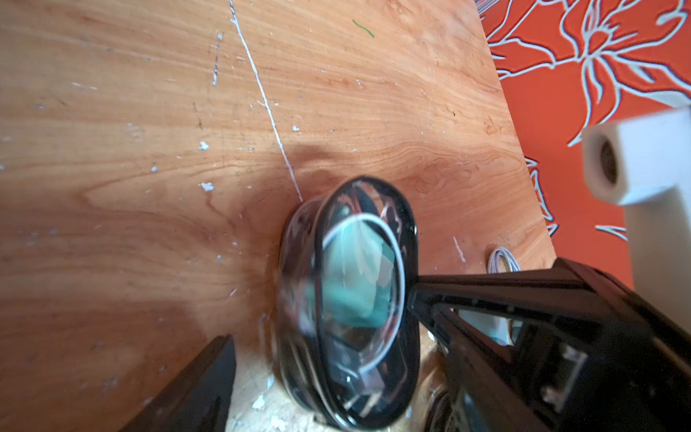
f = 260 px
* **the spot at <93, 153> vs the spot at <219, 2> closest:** spot at <93, 153>
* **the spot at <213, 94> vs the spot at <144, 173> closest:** spot at <144, 173>
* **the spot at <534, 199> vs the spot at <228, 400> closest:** spot at <228, 400>
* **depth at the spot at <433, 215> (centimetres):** 24
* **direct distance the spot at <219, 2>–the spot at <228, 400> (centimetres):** 18
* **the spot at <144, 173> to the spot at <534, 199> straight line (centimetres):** 59
